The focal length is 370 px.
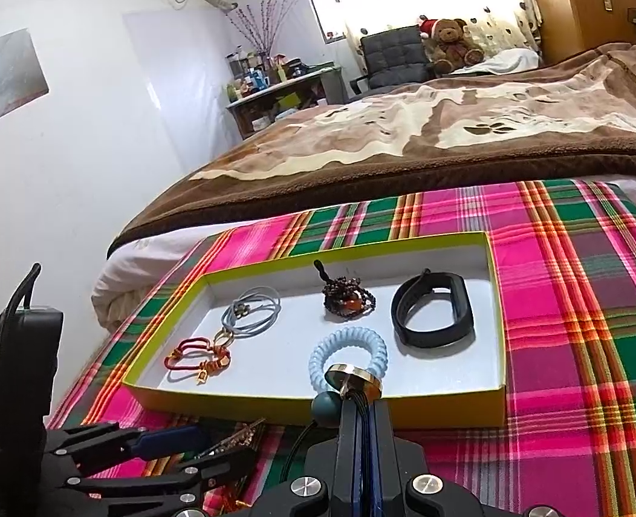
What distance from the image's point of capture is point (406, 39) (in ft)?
6.961

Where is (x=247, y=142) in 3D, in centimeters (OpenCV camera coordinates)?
(-26.3, -43.1, 131.5)

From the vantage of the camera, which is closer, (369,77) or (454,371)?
(454,371)

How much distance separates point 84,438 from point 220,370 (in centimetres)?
12.3

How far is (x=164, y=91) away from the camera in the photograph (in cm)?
189.7

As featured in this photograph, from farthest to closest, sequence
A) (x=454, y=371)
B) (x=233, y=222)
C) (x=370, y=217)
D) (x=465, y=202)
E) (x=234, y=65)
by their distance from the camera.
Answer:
(x=234, y=65) > (x=233, y=222) > (x=370, y=217) > (x=465, y=202) > (x=454, y=371)

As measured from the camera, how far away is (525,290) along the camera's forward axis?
0.773 feet

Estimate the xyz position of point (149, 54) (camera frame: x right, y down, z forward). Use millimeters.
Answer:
(-999, -1220, 1776)

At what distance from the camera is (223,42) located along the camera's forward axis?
2.437m

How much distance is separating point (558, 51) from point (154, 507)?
2.468 meters

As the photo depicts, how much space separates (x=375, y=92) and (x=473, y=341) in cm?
209.0

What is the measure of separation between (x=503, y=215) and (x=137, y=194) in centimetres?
176.3

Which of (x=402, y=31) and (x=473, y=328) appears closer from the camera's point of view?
(x=473, y=328)

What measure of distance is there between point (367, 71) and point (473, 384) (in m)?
2.568

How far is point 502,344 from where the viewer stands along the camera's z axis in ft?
0.550

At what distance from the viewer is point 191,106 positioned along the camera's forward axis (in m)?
2.113

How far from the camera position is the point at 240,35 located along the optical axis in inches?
97.46

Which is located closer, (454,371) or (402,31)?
(454,371)

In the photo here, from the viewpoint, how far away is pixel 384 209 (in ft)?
1.376

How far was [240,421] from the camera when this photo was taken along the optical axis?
22.6cm

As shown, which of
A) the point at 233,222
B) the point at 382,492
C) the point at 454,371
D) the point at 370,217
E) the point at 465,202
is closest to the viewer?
the point at 382,492

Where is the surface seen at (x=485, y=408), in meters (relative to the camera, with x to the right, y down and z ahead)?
(0.079, 0.070, 0.153)

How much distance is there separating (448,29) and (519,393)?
2538mm
